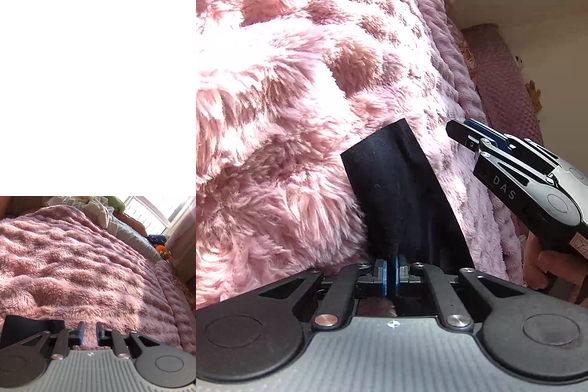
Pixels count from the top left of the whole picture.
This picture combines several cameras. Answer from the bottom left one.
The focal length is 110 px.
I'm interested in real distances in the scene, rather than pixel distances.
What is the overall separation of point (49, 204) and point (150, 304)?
0.865 metres

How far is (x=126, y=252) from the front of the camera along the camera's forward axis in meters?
0.686

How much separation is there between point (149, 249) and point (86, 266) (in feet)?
2.986

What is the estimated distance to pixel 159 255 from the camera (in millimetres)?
1055

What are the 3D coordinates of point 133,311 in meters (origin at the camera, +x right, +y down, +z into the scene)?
(0.107, 0.052, 0.322)

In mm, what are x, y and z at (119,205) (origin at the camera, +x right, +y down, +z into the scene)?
(257, -965, 946)

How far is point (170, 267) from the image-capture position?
1093 mm

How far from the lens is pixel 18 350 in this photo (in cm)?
5.1

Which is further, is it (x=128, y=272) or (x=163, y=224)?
(x=163, y=224)

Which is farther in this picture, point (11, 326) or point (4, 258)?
point (4, 258)

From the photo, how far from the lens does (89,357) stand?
2.20 inches

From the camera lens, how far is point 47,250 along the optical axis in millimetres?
303

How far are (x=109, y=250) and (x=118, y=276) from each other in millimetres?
211

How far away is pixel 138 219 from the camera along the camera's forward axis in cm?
137.3

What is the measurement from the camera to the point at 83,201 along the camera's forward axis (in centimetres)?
69.6

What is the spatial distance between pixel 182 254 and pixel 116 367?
4.857ft

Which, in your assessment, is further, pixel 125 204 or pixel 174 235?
pixel 125 204
